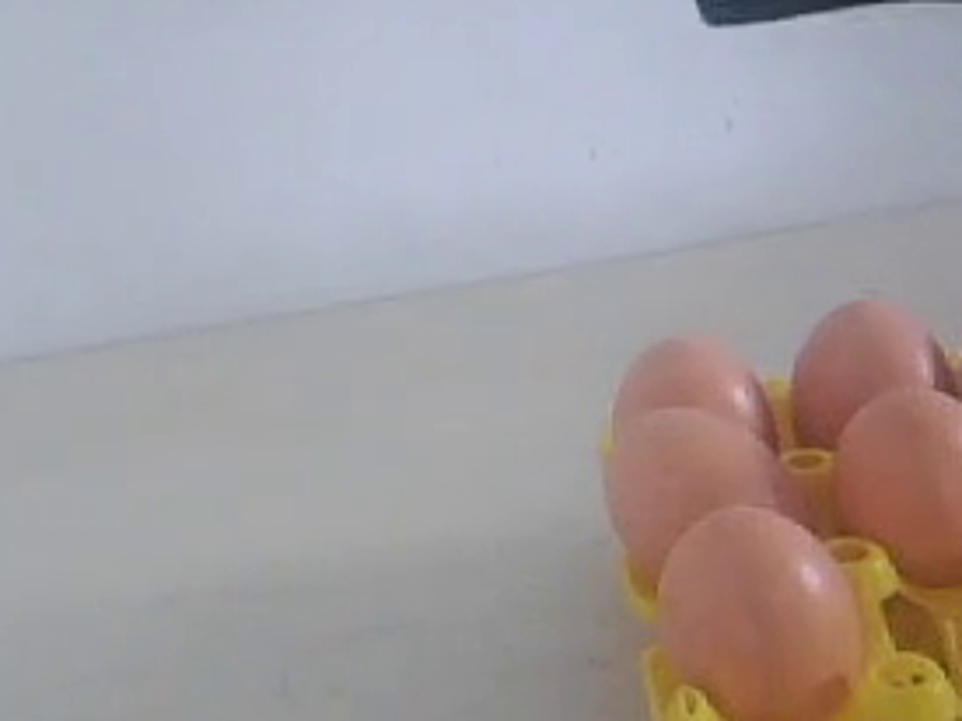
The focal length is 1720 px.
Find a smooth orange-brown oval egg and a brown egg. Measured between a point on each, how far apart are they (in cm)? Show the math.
Smooth orange-brown oval egg: at (676, 467), depth ≈ 40.4 cm
Brown egg: at (760, 624), depth ≈ 34.8 cm
Gap across the image ≈ 3.5 cm
Depth gap = 40.4 - 34.8 = 5.6 cm
Straight-line distance = √(gap across the image² + depth gap²) = √(3.5² + 5.6²) = 6.6 cm
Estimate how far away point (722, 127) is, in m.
0.66
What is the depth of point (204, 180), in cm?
65.8
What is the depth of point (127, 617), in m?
0.51
